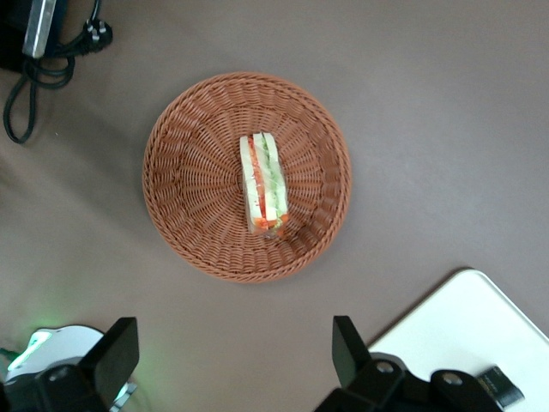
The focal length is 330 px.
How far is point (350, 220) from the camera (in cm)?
52.4
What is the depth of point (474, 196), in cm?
50.7
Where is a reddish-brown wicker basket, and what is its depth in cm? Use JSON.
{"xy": [191, 167], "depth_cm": 50.1}
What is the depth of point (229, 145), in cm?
49.3
